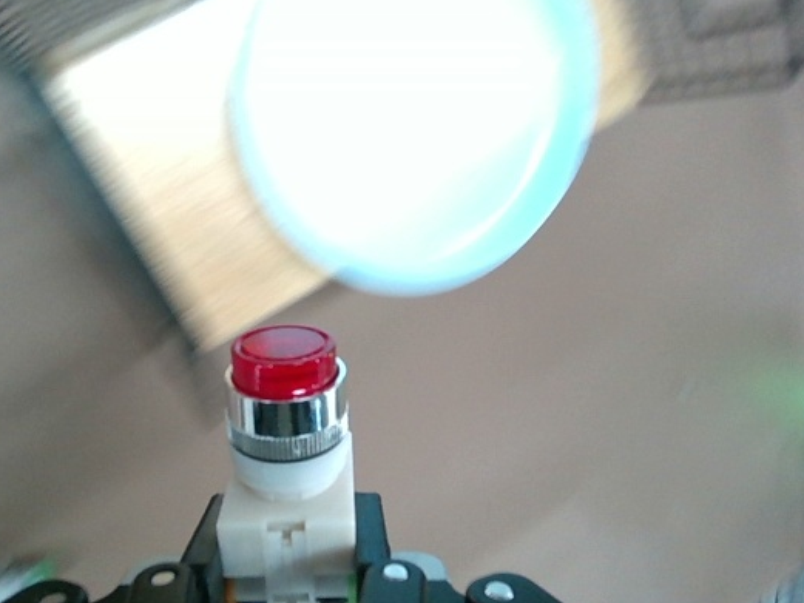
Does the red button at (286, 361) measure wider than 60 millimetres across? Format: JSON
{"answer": false}
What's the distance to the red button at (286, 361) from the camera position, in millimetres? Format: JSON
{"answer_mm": 126}
